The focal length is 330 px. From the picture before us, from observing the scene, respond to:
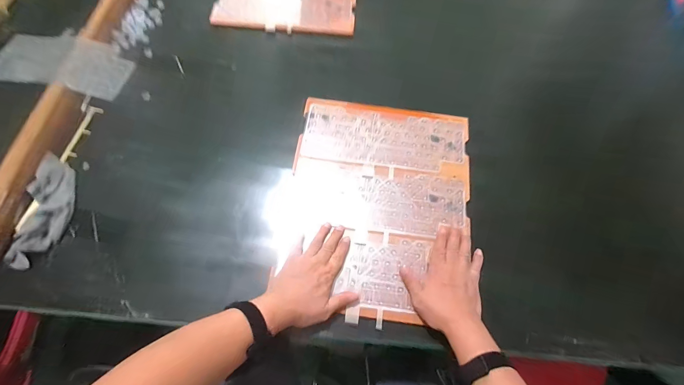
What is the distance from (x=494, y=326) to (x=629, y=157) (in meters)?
0.61

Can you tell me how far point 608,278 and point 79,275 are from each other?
3.692 ft

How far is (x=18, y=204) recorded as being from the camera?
0.53m

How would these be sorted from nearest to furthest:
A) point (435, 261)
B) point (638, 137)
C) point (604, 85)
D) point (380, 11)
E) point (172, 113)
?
1. point (435, 261)
2. point (172, 113)
3. point (638, 137)
4. point (604, 85)
5. point (380, 11)

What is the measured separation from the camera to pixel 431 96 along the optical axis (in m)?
1.23

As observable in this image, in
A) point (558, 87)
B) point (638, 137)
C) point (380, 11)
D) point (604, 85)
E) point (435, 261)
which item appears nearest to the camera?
point (435, 261)

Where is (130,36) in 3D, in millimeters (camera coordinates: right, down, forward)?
(-454, -336, 707)

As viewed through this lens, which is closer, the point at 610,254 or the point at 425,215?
the point at 425,215

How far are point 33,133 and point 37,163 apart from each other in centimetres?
5.3

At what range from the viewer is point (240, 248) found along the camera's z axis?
0.54 meters

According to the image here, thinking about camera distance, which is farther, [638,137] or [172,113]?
[638,137]

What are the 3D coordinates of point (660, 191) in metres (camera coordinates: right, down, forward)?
(0.738, -0.002, 0.761)

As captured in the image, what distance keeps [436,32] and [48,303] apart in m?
1.26

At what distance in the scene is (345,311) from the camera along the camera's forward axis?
495mm

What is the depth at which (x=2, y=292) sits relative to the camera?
501mm

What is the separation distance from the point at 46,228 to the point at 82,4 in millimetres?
656

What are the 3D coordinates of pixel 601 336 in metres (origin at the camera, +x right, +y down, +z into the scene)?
(0.632, 0.350, 0.801)

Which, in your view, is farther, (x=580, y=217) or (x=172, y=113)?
(x=580, y=217)

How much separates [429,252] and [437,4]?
975 mm

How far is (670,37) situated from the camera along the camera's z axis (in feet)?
2.84

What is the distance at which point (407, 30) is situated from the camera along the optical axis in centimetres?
117.4

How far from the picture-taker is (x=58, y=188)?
553 mm

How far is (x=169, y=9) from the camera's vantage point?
735mm
